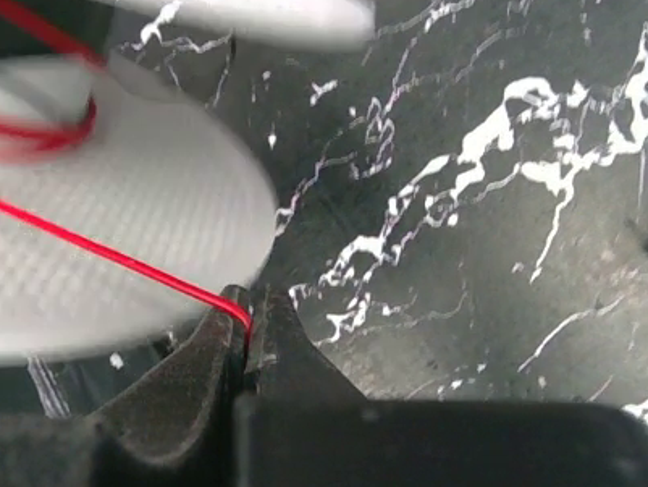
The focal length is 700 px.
Which is farther out, point (580,452) or point (509,274)? Answer in a sentence.
When point (580,452) and point (509,274) are compared by camera distance, the farther is point (509,274).
Now find how far point (314,70) is from point (608,133). Round it. Answer in a sentence.
distance from point (608,133) to point (314,70) is roughly 6 inches
Which is the more distant of point (218,419) and point (608,133)? Answer in a sentence.
From the camera's viewpoint, the farther of point (218,419) and point (608,133) is point (608,133).
depth of point (314,70)
Round it. Answer in a sentence.
Point (314,70) sits 14 inches from the camera.
Estimate the camera's range to point (139,324). Round it. Answer in a sentence.
From the viewpoint of this photo, point (139,324) is 5 inches away.
At what distance from the camera does point (380,347) appear? Round it. Answer in a sentence.
From where the picture was taken, point (380,347) is about 13 inches away.
